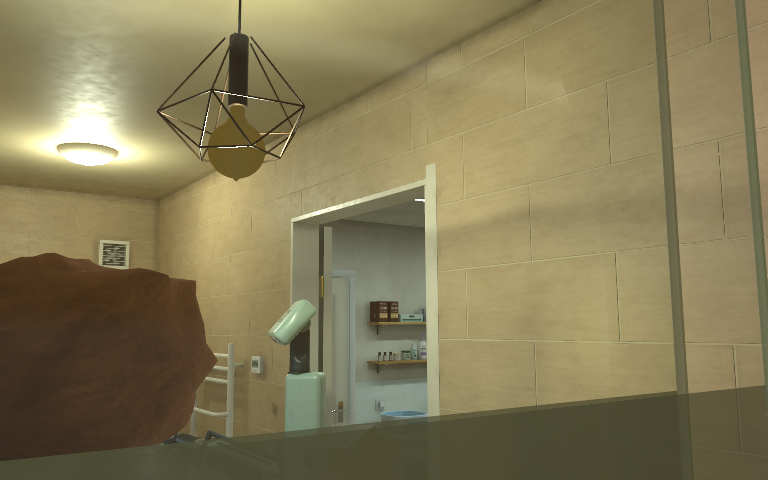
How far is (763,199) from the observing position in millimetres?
1241

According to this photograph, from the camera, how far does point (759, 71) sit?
1.26 meters

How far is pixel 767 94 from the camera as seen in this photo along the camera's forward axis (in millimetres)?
1248

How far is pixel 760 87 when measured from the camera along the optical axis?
1260mm

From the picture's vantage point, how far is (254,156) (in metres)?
1.40

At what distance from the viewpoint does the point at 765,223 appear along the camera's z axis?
4.052 feet

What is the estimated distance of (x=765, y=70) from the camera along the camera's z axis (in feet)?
4.12

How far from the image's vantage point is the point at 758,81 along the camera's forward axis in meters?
1.26

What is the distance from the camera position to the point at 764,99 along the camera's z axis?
1252 millimetres
